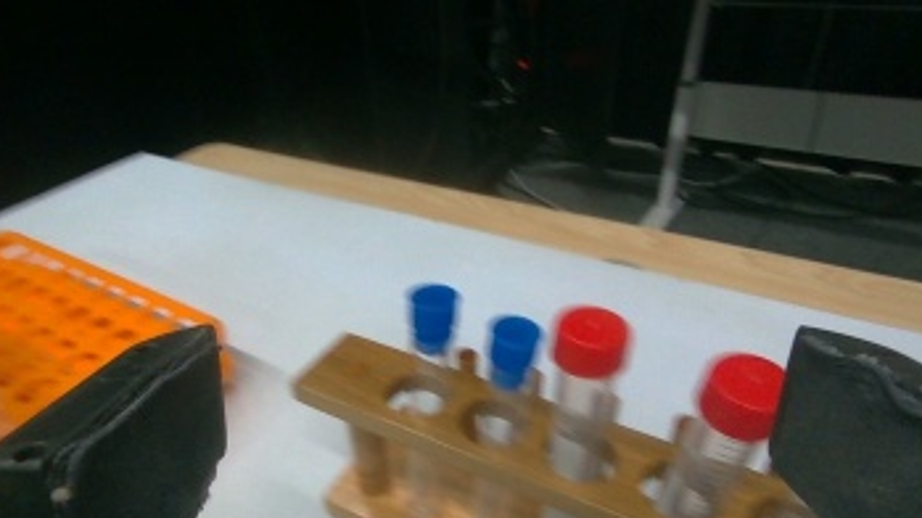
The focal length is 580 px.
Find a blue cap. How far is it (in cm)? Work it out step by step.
Position in the image: (513, 342)
Opposite edges: (502, 387), (519, 318)
Span in pixels = √((519 - 502)² + (387 - 318)²) = 71 px
Actual span ≈ 2.2 cm
Distance = focal length × actual span / span in pixels = 580 × 2.2 / 71 = 18.0 cm
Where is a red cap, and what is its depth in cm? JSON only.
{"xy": [741, 395], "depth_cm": 13.3}
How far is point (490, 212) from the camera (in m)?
0.538
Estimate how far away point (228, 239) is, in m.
0.487
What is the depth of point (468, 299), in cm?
39.5
